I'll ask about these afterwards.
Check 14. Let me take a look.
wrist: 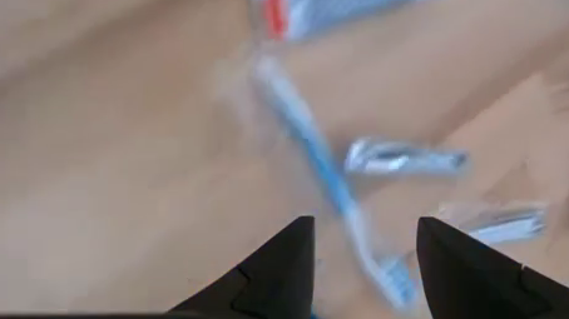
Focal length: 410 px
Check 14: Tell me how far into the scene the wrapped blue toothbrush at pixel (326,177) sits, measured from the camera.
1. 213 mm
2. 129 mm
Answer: 1
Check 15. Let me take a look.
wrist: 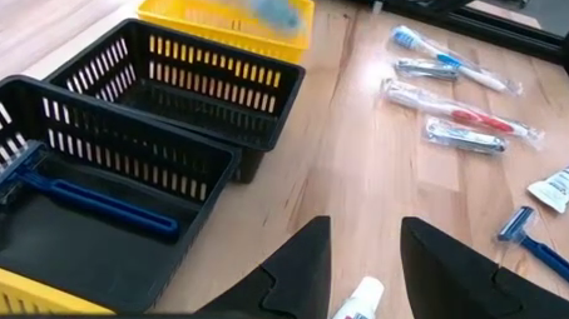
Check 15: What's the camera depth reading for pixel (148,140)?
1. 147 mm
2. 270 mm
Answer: 2
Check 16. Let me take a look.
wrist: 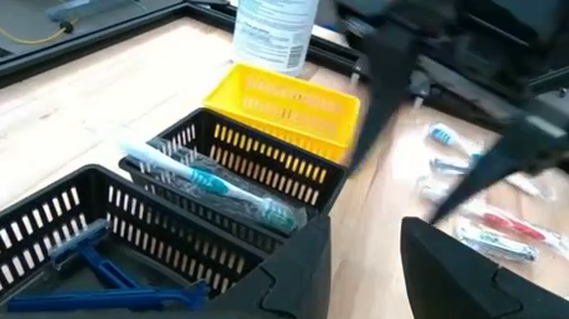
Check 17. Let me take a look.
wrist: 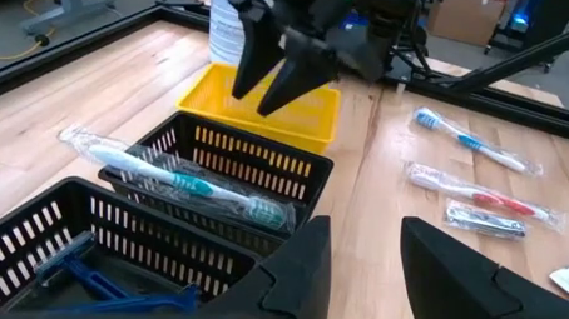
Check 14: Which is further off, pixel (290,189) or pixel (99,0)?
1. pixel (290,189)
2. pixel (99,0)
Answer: 1
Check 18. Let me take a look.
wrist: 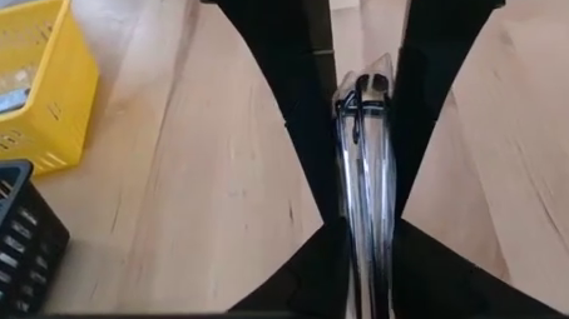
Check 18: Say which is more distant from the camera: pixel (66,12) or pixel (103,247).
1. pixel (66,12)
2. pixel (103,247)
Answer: 1
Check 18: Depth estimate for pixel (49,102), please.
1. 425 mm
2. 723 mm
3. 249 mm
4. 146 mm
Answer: 3
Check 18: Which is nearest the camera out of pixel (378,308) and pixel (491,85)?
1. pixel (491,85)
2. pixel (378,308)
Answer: 2
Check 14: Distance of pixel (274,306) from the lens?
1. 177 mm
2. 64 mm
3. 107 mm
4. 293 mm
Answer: 2
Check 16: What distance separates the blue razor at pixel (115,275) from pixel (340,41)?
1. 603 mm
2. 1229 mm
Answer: 1
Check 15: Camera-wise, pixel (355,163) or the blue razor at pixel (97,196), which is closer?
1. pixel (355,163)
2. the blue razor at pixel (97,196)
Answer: 2
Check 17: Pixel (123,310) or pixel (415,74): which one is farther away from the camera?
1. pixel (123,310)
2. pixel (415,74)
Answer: 2
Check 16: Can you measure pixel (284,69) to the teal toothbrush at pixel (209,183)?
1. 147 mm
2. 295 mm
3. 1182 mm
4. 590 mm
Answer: 2
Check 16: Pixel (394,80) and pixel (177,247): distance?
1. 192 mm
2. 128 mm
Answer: 1
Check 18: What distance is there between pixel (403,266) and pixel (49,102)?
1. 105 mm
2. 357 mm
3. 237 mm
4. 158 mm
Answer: 3
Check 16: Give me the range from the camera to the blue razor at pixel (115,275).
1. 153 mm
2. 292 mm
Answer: 2
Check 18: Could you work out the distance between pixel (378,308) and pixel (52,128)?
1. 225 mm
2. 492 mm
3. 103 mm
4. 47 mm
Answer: 1
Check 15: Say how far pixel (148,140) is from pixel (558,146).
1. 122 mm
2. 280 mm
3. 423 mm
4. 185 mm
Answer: 3
